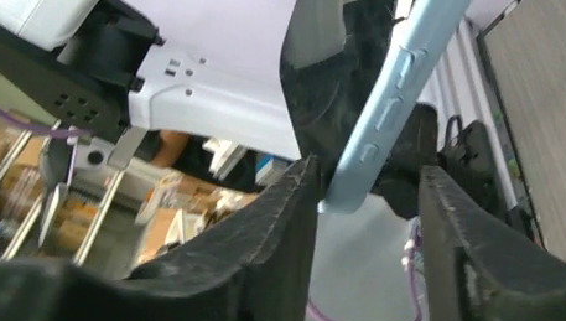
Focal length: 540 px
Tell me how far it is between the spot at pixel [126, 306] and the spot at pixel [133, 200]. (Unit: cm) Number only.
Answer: 463.8
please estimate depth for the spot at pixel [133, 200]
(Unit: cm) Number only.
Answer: 453.4
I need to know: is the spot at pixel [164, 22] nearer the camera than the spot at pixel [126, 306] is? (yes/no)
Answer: No
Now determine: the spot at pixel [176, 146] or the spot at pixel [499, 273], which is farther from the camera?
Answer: spot at pixel [176, 146]
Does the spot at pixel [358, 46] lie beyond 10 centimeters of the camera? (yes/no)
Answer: Yes
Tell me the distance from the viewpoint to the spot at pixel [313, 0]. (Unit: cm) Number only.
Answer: 16.8
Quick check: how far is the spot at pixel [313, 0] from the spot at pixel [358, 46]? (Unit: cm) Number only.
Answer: 3.6
